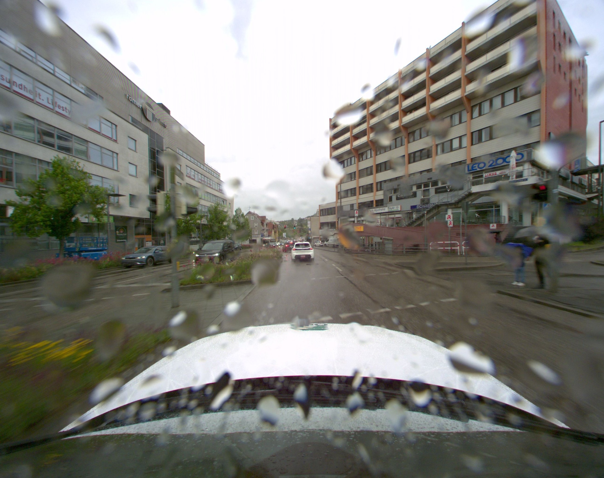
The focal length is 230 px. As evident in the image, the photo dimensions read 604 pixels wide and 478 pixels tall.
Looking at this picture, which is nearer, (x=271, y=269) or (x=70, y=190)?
(x=271, y=269)

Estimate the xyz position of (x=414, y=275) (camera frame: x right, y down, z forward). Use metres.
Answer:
(4.69, 1.60, 9.75)

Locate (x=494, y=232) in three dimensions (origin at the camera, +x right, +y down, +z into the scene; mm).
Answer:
(14655, -422, 17555)

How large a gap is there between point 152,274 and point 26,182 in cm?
1644

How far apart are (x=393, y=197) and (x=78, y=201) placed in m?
37.7

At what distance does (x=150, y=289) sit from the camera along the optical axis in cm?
805

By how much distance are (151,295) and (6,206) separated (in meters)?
23.0

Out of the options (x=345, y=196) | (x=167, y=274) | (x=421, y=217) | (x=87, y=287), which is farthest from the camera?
(x=345, y=196)

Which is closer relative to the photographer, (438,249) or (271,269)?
(271,269)

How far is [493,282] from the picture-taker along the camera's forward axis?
7.74 metres

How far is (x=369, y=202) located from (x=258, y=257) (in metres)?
40.8

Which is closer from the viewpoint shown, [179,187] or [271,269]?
[179,187]

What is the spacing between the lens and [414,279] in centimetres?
862

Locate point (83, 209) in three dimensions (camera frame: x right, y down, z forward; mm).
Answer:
(-19547, -2440, 19805)

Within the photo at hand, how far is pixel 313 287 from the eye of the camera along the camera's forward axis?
747 centimetres

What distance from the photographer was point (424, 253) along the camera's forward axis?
22.1 metres

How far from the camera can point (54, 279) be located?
1286 centimetres

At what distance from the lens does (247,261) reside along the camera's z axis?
11381 mm

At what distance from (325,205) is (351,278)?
178 feet

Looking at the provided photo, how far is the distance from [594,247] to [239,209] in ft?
225

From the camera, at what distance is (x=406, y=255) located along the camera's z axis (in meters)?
19.6

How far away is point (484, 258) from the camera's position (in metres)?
15.3

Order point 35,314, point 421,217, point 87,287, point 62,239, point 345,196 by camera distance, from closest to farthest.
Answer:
point 35,314
point 87,287
point 62,239
point 421,217
point 345,196
